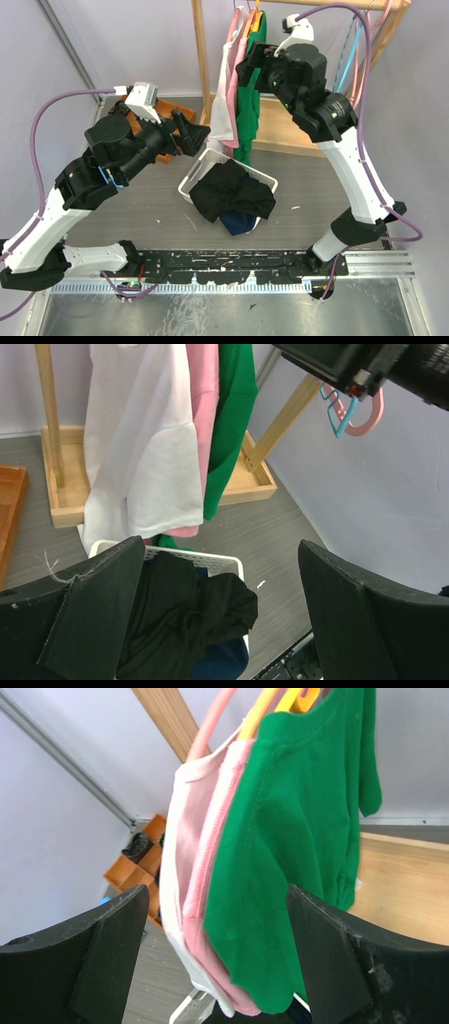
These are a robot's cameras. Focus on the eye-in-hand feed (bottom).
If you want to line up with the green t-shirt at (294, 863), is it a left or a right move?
right

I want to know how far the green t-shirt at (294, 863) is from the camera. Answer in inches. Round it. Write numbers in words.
ten inches

